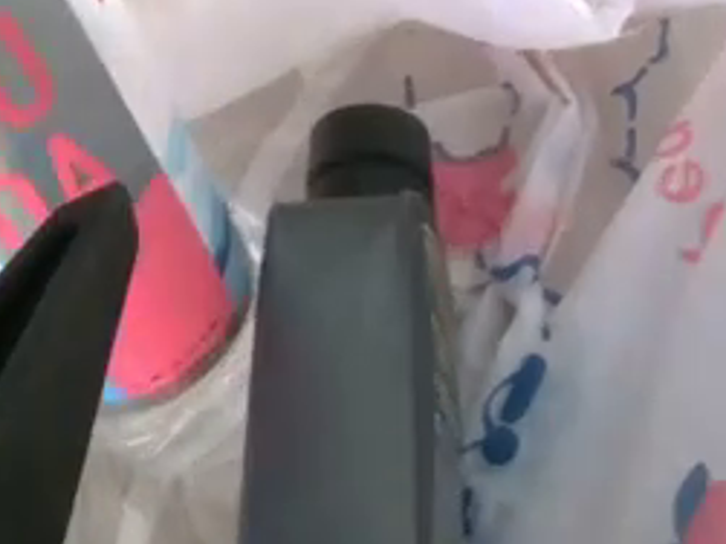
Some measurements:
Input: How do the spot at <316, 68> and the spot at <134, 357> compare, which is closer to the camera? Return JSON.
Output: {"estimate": "spot at <134, 357>"}
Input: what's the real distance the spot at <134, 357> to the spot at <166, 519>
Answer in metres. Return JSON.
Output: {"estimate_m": 0.049}
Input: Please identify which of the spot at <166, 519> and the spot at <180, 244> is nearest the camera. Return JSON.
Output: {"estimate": "spot at <180, 244>"}
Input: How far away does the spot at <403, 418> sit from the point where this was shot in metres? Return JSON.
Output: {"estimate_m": 0.146}
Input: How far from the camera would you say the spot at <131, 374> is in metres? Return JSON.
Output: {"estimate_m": 0.177}
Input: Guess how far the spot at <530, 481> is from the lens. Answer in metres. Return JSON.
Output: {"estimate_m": 0.163}
